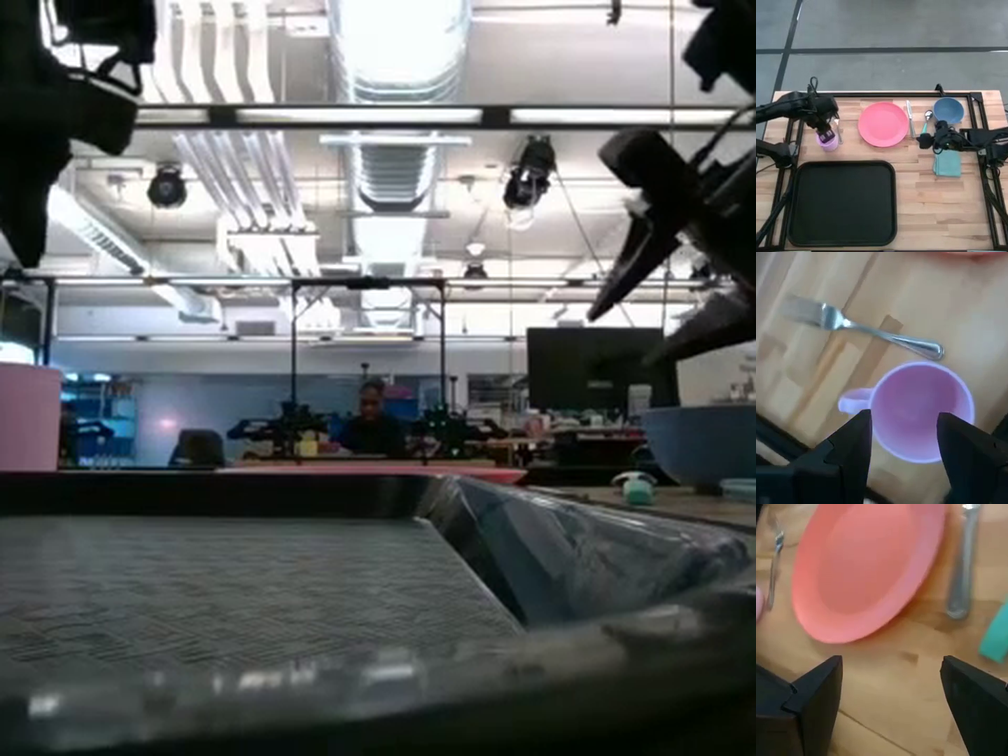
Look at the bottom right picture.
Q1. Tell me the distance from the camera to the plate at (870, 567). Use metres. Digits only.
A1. 0.285

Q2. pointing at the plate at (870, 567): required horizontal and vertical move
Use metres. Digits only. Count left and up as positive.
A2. (+0.017, +0.028)

